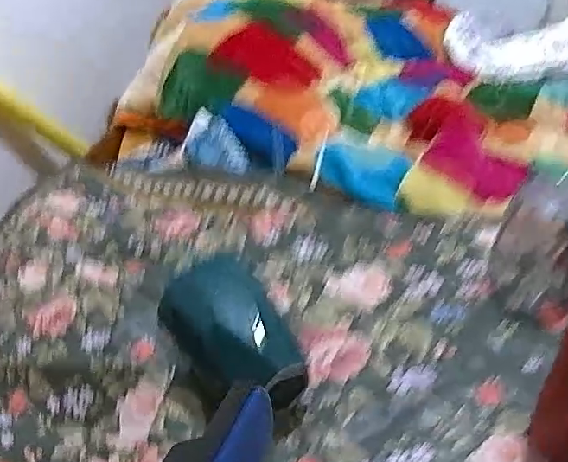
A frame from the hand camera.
How much depth separates pixel column 373, row 433 from pixel column 221, row 208? I need it in centimeters. Format: JSON
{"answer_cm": 35.1}
the dark green faceted cup near column 232, row 330 further than 42 cm from cam
Format: JSON
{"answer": false}
Is pixel column 445, row 450 set back farther from the camera than pixel column 200, row 38? Format: JSON
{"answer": false}
